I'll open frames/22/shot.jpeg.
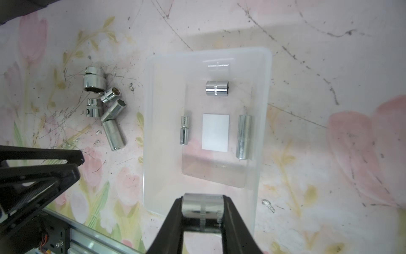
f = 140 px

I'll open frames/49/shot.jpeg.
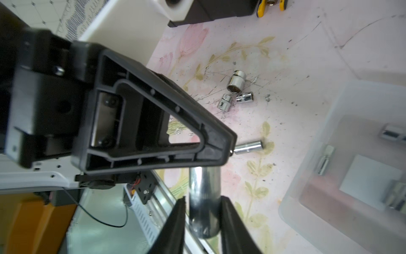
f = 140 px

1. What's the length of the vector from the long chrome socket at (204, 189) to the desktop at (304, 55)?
About 10.4 inches.
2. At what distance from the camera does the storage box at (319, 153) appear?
About 7.6 inches.
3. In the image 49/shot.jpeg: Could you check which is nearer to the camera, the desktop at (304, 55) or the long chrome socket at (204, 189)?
The long chrome socket.
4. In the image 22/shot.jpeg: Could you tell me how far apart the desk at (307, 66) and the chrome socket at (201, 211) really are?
About 6.7 inches.
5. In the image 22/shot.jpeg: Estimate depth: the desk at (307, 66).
About 6.0 inches.
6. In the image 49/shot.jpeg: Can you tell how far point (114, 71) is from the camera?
About 3.1 inches.
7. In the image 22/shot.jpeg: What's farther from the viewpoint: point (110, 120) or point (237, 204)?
Point (110, 120).
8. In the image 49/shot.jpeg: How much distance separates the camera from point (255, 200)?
About 9.1 inches.
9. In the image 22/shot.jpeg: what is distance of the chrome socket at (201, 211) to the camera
About 3.3 inches.
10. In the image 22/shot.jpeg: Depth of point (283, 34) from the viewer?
About 6.2 inches.
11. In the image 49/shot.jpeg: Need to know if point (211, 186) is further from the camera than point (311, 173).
No.
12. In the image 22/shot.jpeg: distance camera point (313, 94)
About 6.0 inches.
